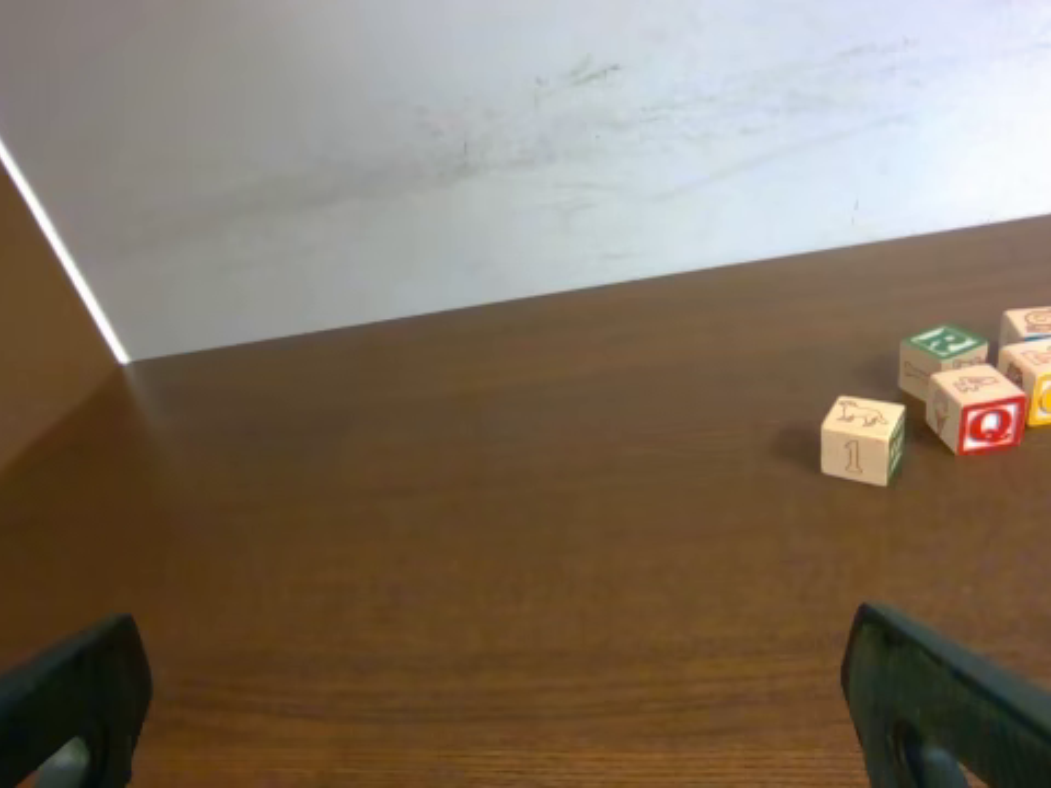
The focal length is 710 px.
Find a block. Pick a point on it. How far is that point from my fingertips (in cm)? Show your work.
Where the fingertips would meet: pixel (494, 646), depth ≈ 9.5 cm
Block: pixel (861, 427), depth ≈ 33.4 cm
Ahead = object depth - fingertip depth = 33.4 - 9.5 = 23.9 cm
Right of the fingertips ≈ 17.1 cm
Down from the fingertips ≈ -1.8 cm
Distance = √(ahead² + right² + down²) = √(23.9² + 17.1² + (-1.8)²) = 29.4 cm
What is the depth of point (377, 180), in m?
0.607
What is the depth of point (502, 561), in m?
0.358
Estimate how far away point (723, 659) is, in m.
0.281
